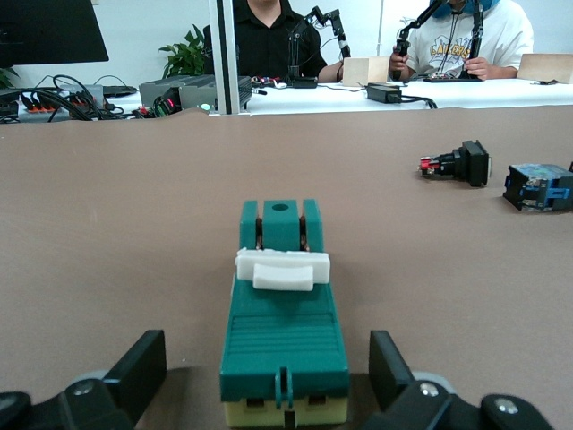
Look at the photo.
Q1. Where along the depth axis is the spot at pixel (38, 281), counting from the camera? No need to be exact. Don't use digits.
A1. twenty-one centimetres

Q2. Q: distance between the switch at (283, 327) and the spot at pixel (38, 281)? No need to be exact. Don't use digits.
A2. seventeen centimetres

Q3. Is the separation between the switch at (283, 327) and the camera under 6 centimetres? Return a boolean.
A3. false

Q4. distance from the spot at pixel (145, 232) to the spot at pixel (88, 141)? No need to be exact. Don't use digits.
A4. thirty-five centimetres

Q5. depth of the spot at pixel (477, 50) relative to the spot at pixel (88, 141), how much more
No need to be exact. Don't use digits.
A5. ninety-five centimetres

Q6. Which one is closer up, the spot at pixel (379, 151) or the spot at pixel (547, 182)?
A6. the spot at pixel (547, 182)

